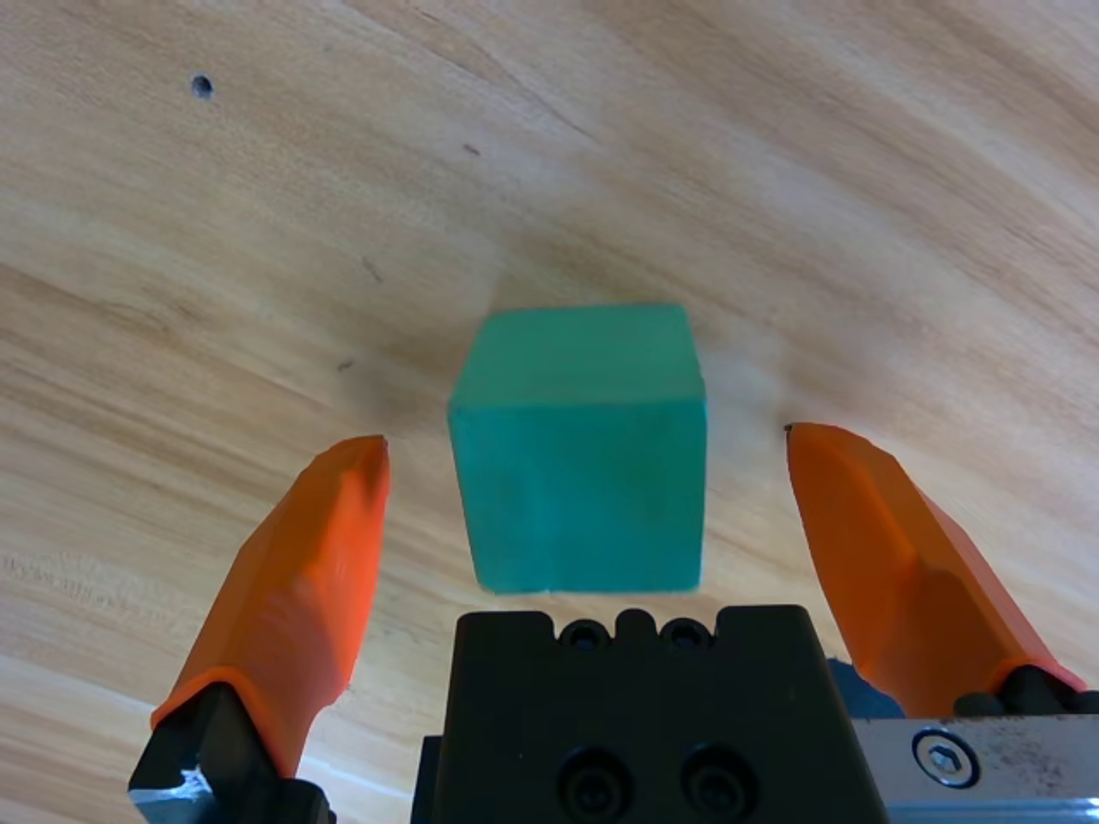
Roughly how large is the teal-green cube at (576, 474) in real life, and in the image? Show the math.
Actual size ≈ 5.4 cm
Edge pixels: (575, 309), (578, 590)
Size in pixels = sqrt((578 - 575)^2 + (590 - 309)^2) = 281 px
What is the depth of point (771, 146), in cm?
11.9
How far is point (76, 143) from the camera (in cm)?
12.8
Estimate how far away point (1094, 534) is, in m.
0.157
